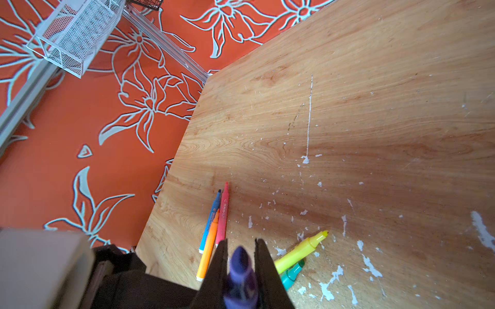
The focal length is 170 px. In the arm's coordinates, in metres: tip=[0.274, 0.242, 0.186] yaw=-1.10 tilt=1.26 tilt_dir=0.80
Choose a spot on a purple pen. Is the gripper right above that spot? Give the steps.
Purple pen: at (241, 270)
Going straight down, the gripper lands at: (239, 248)
Error right in the image ≈ 0.016 m
Error up in the image ≈ -0.010 m
Image right, in the arm's axes = (cos(yaw), sin(yaw)) = (cos(-1.10), sin(-1.10)) = (0.454, -0.891)
Image up, in the arm's axes = (-sin(yaw), cos(yaw)) = (0.891, 0.454)
Move = error right × image right + error up × image up = 0.016 × (0.454, -0.891) + (-0.010) × (0.891, 0.454) = (-0.002, -0.019) m
New position = tip + move = (0.274, 0.242) + (-0.002, -0.019) = (0.272, 0.223) m
Length of the move = √((-0.002)² + (-0.019)²) = 0.019 m
Lined up (within 0.02 m)? 0.019 < 0.02, so yes
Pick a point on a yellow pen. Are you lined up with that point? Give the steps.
Yellow pen: at (302, 250)
Going straight down, the gripper lands at: (239, 248)
Error right in the image ≈ -0.043 m (measured in the arm's xy plane; from this camera angle, the point appears right of the landing spot)
Error up in the image ≈ 0.021 m
Image right, in the arm's axes = (cos(yaw), sin(yaw)) = (cos(-1.10), sin(-1.10)) = (0.454, -0.891)
Image up, in the arm's axes = (-sin(yaw), cos(yaw)) = (0.891, 0.454)
Move = error right × image right + error up × image up = -0.043 × (0.454, -0.891) + 0.021 × (0.891, 0.454) = (-0.001, 0.048) m
New position = tip + move = (0.274, 0.242) + (-0.001, 0.048) = (0.273, 0.290) m
Length of the move = √((-0.001)² + 0.048²) = 0.048 m
Lined up (within 0.02 m)? 0.048 ≥ 0.02, so no
